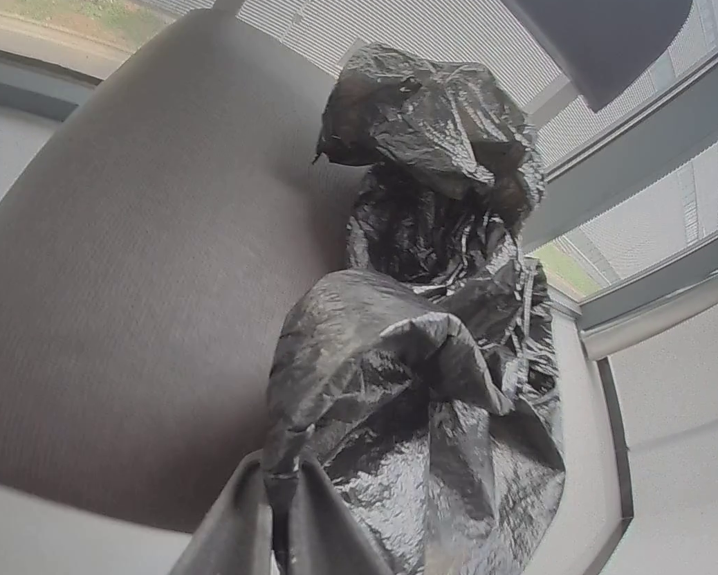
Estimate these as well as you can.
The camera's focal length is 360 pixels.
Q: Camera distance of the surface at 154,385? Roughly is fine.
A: Somewhere near 0.11 metres.
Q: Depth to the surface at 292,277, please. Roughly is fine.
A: About 0.17 metres.
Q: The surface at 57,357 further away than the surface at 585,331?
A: No
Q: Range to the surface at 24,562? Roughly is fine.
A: Estimated at 0.26 metres.
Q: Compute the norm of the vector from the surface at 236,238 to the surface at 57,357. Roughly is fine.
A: I get 0.09 metres.
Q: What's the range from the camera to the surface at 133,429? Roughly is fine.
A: About 0.10 metres.
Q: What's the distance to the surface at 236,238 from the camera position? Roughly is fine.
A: Approximately 0.16 metres.
